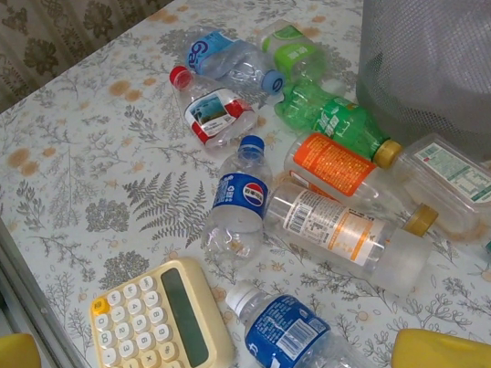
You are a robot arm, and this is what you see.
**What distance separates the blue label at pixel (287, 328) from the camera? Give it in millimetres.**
approximately 286 millimetres

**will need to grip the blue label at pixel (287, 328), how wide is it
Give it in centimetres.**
approximately 6.0 centimetres

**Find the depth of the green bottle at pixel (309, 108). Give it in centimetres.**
approximately 42.4 centimetres

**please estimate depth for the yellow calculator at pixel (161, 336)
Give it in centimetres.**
approximately 34.3 centimetres

